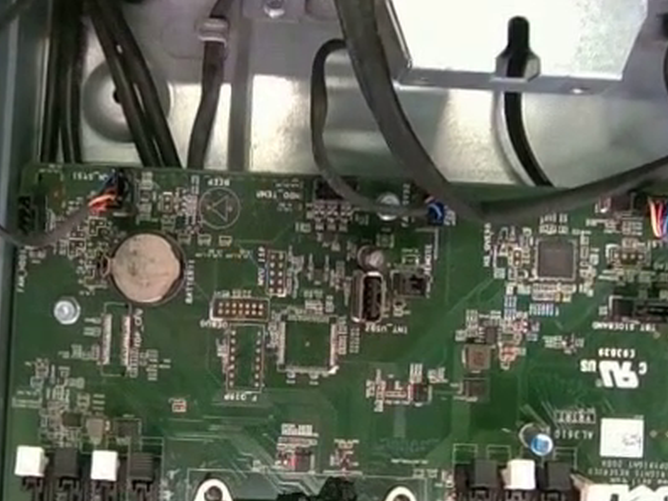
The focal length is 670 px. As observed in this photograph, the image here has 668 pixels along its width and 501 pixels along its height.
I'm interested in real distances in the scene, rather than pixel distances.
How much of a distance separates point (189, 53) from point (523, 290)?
0.429ft

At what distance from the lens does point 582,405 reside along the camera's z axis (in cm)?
21.1

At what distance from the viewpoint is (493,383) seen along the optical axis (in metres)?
0.21

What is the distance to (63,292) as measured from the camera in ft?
0.64

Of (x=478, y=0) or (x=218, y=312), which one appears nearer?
(x=478, y=0)

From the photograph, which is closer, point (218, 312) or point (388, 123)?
point (388, 123)

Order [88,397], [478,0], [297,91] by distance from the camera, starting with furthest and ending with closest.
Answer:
[297,91] > [88,397] > [478,0]

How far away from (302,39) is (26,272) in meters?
0.11

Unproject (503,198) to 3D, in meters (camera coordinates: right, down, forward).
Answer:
(0.051, -0.016, 0.207)

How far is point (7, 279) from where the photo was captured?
18.9 centimetres

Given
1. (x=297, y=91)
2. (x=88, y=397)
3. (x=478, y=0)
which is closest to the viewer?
(x=478, y=0)

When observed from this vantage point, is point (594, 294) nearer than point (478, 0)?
No

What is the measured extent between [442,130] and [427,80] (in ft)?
0.31

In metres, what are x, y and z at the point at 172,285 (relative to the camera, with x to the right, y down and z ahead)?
(-0.047, 0.010, 0.192)

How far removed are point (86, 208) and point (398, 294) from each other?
0.09m

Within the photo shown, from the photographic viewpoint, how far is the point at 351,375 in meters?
0.20

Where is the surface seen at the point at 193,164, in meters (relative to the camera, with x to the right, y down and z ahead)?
(-0.045, -0.027, 0.208)

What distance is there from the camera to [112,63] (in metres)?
0.20

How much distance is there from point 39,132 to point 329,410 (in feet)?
0.42

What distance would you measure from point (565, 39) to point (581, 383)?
4.75 inches

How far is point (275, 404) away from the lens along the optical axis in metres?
0.20

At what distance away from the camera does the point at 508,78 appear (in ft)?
0.42

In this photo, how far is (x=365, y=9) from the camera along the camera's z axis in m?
0.13
